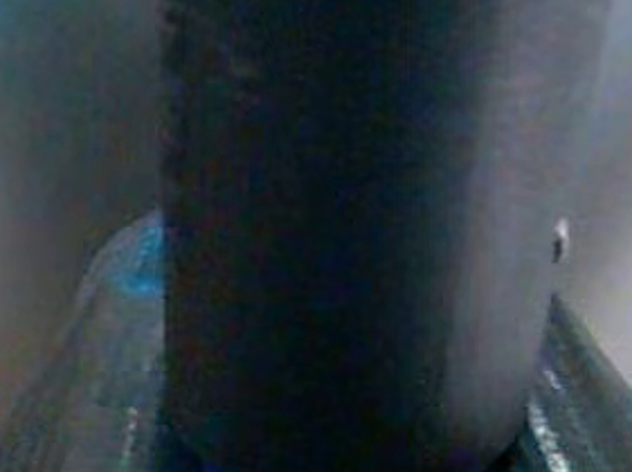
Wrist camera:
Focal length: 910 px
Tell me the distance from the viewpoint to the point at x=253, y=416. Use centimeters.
5.7 centimeters
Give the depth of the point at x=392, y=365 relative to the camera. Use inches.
2.2 inches
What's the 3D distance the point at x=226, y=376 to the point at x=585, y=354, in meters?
0.029 meters
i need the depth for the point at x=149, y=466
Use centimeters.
5.9 centimeters
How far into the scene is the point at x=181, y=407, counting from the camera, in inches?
2.4 inches
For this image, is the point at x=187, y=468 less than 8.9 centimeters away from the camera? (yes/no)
Yes
